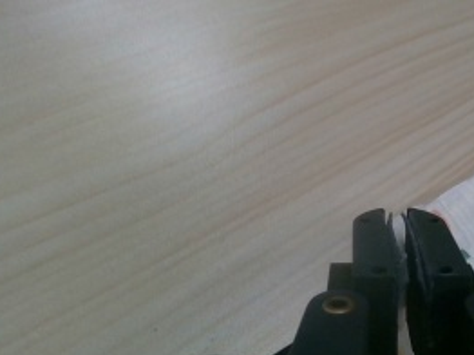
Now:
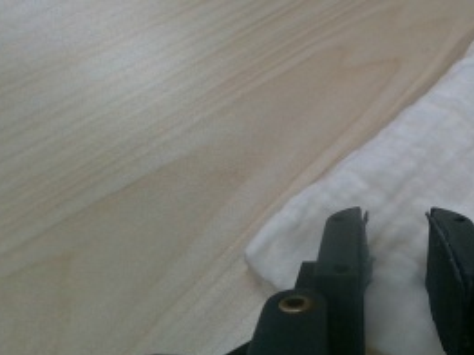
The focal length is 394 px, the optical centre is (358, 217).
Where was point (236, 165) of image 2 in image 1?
hidden
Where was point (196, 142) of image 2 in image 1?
hidden
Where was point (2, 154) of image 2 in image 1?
[232, 307]
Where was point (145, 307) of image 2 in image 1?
out of view
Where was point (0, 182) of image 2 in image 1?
[234, 340]
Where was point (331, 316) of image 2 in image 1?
on the gripper
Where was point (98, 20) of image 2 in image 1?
[301, 156]
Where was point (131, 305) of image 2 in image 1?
out of view
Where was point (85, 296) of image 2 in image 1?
out of view
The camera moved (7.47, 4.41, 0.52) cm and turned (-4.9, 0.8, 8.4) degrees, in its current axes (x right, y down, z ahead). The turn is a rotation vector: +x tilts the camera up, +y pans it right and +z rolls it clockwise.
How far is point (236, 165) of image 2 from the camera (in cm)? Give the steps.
Match in image 1: hidden, so can't triangulate
Depth by eye ≈ 13.0 cm
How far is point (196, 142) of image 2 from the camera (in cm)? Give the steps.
Match in image 1: hidden, so can't triangulate
Depth by eye ≈ 13.3 cm
